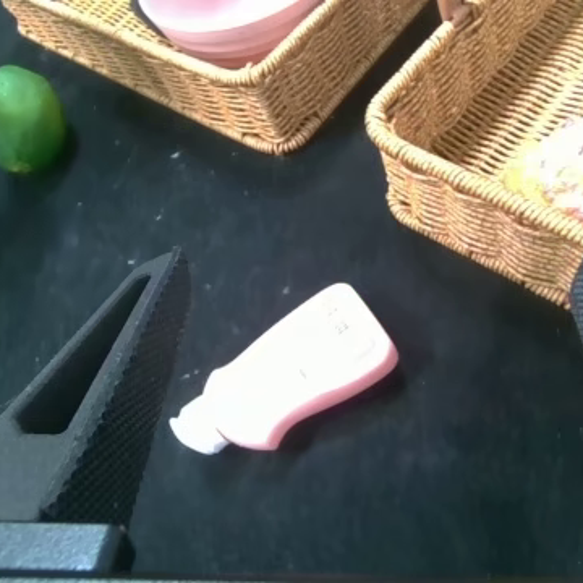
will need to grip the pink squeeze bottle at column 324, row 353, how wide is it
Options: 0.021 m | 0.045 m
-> 0.045 m
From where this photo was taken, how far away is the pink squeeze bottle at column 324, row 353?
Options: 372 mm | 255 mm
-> 255 mm
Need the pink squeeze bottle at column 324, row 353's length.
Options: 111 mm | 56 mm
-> 111 mm
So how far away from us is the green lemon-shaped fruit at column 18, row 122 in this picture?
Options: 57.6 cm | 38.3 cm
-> 38.3 cm
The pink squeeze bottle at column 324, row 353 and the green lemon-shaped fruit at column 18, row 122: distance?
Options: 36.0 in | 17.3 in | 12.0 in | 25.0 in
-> 12.0 in
